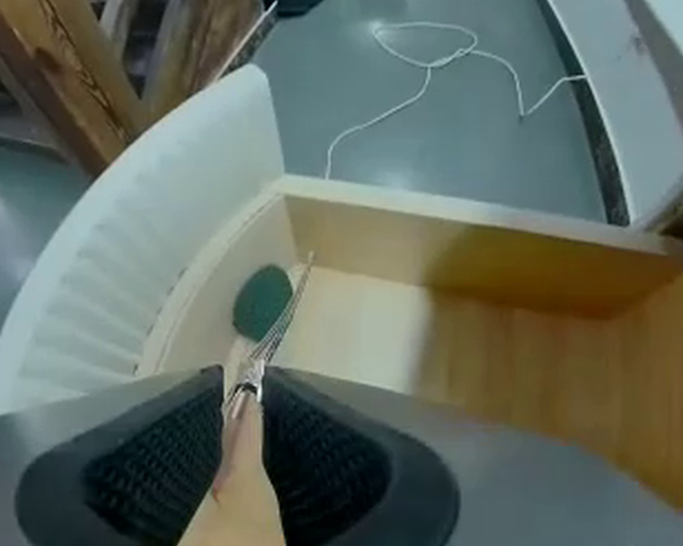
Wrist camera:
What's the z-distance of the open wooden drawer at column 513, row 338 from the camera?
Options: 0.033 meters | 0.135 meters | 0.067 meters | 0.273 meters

0.273 meters

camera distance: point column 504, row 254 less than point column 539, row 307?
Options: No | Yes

Yes

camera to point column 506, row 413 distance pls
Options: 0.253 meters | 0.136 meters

0.253 meters

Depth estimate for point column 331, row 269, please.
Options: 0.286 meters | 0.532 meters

0.286 meters

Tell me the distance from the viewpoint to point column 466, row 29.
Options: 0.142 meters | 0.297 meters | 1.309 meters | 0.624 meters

1.309 meters

